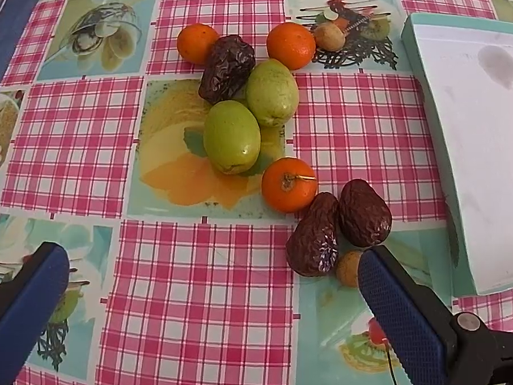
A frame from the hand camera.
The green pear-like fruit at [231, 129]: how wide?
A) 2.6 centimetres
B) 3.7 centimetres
B
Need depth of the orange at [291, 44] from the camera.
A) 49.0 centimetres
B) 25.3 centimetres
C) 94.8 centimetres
B
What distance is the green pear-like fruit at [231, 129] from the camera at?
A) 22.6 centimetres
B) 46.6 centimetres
A
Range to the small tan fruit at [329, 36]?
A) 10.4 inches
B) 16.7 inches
A
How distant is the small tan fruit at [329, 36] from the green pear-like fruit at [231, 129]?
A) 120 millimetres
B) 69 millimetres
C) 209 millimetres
A
